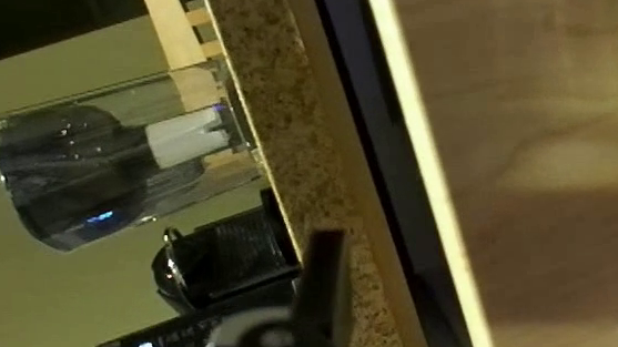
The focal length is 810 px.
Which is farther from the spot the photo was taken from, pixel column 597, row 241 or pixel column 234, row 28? Pixel column 234, row 28.
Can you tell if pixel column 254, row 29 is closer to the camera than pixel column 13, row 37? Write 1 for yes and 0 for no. 1
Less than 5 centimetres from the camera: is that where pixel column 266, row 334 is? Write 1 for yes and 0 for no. 0
